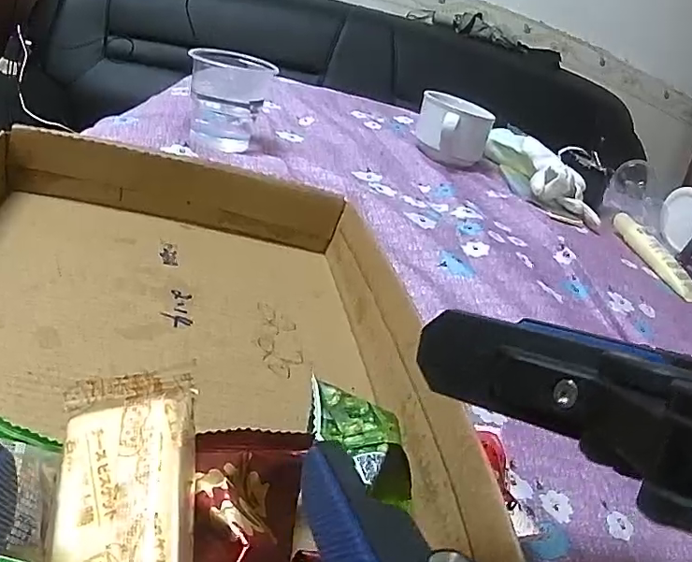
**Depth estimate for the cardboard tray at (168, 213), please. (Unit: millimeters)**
317 mm.

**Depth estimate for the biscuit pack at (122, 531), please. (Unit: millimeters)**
118 mm.

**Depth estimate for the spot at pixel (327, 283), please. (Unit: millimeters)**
321 mm.

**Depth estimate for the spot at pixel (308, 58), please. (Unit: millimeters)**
1500 mm.

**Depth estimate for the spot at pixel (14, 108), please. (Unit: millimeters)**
1184 mm.

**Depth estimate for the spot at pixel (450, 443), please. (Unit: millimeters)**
200 mm.

